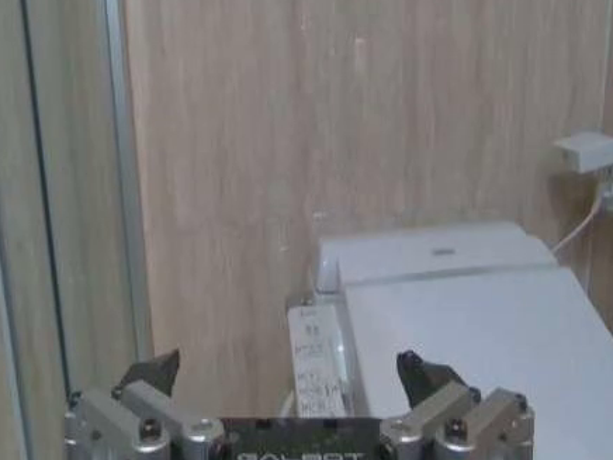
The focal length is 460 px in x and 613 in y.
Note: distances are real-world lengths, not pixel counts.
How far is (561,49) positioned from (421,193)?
16.04 inches

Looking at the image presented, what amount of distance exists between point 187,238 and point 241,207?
12.9 cm

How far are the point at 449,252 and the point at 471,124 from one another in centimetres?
35.0

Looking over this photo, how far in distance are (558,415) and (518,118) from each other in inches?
25.40

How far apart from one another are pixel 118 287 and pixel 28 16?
454mm

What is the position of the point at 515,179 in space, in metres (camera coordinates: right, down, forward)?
(0.492, -0.091, 1.121)

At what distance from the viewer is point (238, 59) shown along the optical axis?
967mm

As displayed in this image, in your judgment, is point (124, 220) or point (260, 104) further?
point (260, 104)

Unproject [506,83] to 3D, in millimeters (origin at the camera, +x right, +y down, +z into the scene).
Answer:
(459, -255, 1084)

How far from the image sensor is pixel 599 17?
108.7cm

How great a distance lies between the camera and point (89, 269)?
815 mm

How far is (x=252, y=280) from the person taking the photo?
102.6 centimetres

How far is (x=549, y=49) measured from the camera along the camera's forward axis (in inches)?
42.74

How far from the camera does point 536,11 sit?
3.504 ft

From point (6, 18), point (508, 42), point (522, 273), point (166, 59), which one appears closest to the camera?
point (6, 18)

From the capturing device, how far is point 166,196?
97.5 cm

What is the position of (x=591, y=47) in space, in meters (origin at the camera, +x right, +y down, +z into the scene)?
(0.656, -0.318, 1.096)

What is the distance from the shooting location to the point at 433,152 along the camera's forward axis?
3.538 ft

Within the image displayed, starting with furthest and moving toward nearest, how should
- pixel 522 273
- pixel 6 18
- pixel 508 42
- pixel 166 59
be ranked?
pixel 508 42 > pixel 166 59 > pixel 522 273 > pixel 6 18

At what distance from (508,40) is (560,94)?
16.4 cm

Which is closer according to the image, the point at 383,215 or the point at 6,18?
the point at 6,18

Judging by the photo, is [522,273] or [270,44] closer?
[522,273]

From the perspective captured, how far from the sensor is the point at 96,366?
850 mm
